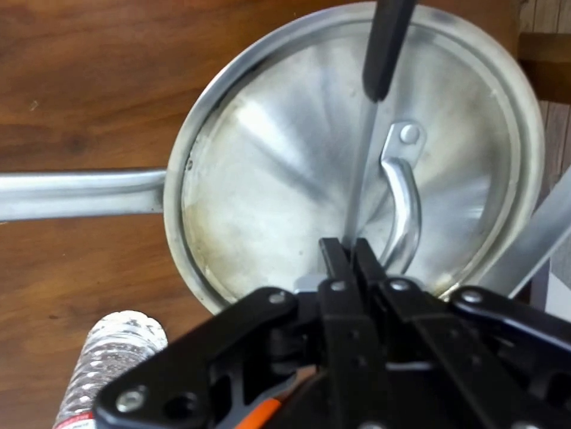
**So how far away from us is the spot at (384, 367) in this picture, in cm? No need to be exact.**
around 9 centimeters

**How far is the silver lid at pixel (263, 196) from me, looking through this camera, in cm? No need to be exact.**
around 18 centimeters

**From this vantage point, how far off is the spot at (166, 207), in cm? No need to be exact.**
around 18 centimeters

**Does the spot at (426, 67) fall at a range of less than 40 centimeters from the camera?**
yes

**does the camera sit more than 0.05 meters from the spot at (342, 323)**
yes

